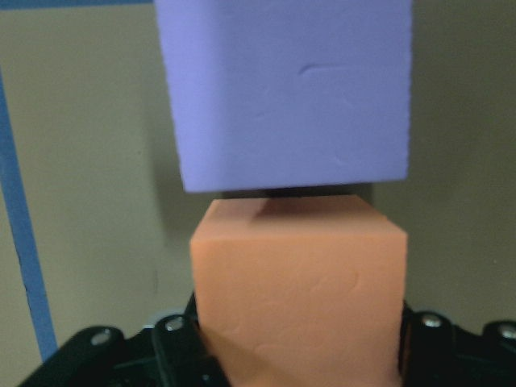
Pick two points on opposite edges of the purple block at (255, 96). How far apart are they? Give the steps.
True size ≈ 6.1 cm
Edge pixels: (170, 96), (409, 96)
Size in pixels = 409 - 170 = 239 px
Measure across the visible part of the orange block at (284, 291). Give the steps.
True size ≈ 6.0 cm
Edge pixels: (195, 291), (404, 291)
Size in pixels = 404 - 195 = 209 px
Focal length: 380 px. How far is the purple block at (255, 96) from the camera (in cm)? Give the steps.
Distance = focal length * true size / size in pixels = 380 * 6.1 / 239 = 9.7 cm
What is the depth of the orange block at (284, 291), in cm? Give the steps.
Distance = focal length * true size / size in pixels = 380 * 6.0 / 209 = 10.9 cm
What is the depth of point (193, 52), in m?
0.093
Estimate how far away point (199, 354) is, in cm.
9.1
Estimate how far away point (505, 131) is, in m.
0.157
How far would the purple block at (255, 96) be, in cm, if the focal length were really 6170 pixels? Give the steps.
Distance = focal length * true size / size in pixels = 6170 * 6.1 / 239 = 157.5 cm
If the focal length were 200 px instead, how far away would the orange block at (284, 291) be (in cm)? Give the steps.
Distance = focal length * true size / size in pixels = 200 * 6.0 / 209 = 5.7 cm
